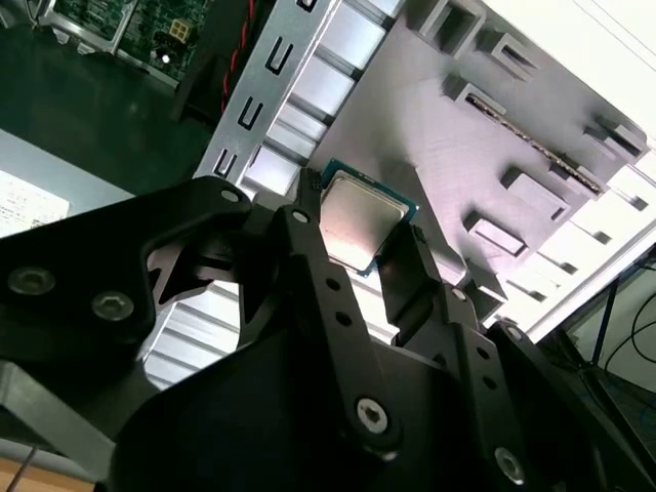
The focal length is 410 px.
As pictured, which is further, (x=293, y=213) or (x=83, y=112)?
(x=83, y=112)

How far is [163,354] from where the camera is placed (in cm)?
45.3

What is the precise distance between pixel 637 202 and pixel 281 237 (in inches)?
14.68

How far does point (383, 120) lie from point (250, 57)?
0.191m

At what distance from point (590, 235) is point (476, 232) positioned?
0.380 ft

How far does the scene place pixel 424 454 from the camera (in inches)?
2.64

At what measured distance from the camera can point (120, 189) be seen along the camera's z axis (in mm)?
177

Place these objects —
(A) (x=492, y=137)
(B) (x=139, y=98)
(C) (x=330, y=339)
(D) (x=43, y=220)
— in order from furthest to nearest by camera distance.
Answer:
(A) (x=492, y=137), (B) (x=139, y=98), (D) (x=43, y=220), (C) (x=330, y=339)

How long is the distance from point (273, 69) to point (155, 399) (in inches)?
4.41

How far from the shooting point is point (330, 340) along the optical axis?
0.072 metres

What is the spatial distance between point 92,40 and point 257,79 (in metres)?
0.186

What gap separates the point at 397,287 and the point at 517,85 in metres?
0.232

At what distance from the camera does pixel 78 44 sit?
0.827ft

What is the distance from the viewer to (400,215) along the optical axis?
0.489ft

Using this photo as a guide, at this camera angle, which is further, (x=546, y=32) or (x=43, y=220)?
(x=546, y=32)

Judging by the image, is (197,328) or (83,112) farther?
(197,328)

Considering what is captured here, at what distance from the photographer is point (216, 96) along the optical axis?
15.7 cm

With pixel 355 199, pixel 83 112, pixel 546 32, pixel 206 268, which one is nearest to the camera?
pixel 206 268

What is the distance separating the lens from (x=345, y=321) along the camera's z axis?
0.267ft

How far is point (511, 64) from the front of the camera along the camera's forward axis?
0.268 metres

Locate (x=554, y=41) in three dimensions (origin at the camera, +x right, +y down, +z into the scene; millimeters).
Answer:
(159, -142, 281)

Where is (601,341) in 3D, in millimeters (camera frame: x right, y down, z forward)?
(796, 285, 1166)

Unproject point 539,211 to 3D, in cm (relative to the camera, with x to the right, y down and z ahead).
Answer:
(17.8, -2.7, 33.7)
